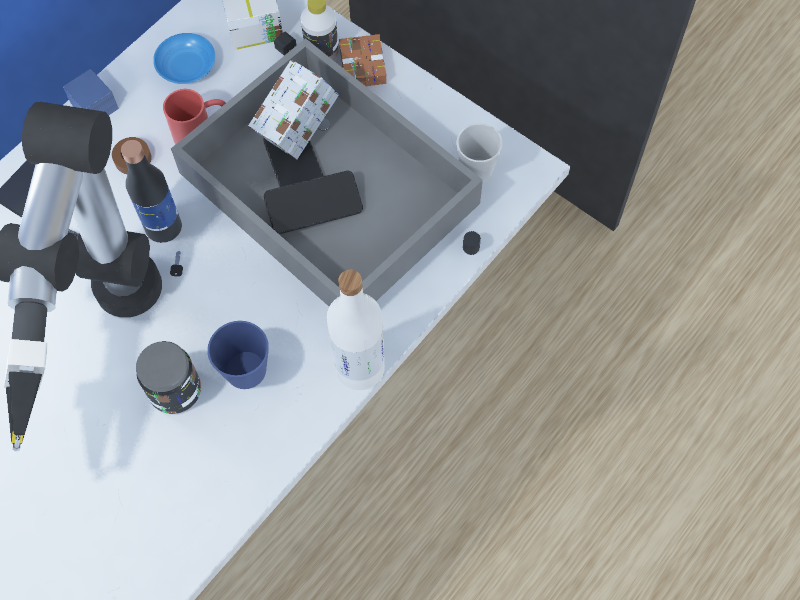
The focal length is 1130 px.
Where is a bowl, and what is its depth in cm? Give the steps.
Pixel: (184, 58)
Endpoints: (153, 58), (214, 58)
Size in the image = 214 − 153 = 61 px
True size ≈ 10.4 cm
Depth = focal length × true size / size in the image = 1130 × 10.4 / 61 = 192.7 cm
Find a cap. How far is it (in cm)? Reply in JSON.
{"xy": [471, 242], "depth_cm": 177.6}
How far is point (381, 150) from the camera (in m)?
1.882
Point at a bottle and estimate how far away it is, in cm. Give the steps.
Pixel: (356, 334)
Endpoints: (329, 331), (382, 328)
Size in the image = √((382 − 329)² + (331 − 328)²) = 53 px
True size ≈ 7.4 cm
Depth = focal length × true size / size in the image = 1130 × 7.4 / 53 = 157.8 cm
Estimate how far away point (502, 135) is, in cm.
189.6
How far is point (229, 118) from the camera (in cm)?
185.3
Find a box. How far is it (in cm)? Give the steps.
Pixel: (294, 109)
Endpoints: (272, 143), (316, 75)
Size in the image = √((316 − 272)² + (143 − 75)²) = 81 px
True size ≈ 12.8 cm
Depth = focal length × true size / size in the image = 1130 × 12.8 / 81 = 178.6 cm
